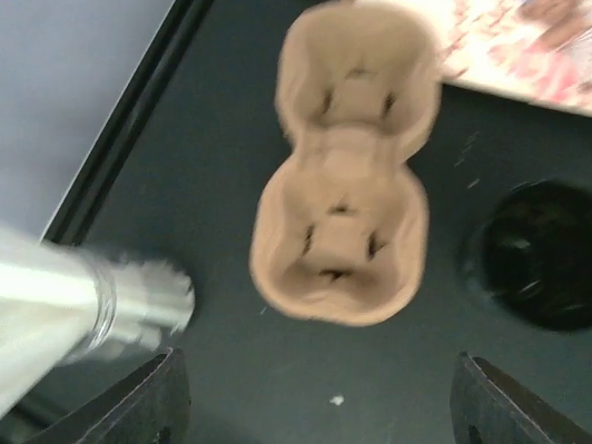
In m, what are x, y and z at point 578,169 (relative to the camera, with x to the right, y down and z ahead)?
(0.225, -0.042, 0.334)

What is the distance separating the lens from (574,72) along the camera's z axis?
0.32 metres

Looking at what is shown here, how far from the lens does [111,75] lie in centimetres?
42.3

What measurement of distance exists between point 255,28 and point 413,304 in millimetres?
277

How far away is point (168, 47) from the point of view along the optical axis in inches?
16.90

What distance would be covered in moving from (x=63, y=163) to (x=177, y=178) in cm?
12.2

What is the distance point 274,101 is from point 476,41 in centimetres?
17.2

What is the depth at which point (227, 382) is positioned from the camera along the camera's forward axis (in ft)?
1.13

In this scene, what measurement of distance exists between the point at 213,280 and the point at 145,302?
0.277 feet

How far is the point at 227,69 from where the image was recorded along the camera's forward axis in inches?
15.43

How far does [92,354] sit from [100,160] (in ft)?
0.78

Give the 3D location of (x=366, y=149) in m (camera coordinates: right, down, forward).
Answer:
(0.045, -0.046, 0.277)

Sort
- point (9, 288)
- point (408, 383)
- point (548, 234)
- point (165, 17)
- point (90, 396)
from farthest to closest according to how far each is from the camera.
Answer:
point (165, 17) → point (90, 396) → point (408, 383) → point (548, 234) → point (9, 288)

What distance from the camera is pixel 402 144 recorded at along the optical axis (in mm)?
279

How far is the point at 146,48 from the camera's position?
1.469ft

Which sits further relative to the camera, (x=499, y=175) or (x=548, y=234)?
(x=499, y=175)

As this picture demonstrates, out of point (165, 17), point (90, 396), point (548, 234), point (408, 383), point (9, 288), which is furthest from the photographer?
point (165, 17)

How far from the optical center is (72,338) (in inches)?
9.09

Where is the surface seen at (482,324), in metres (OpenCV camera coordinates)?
(0.143, 0.078, 0.325)

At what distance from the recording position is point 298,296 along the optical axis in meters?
0.27

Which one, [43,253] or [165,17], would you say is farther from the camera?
[165,17]

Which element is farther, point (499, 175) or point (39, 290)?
point (499, 175)
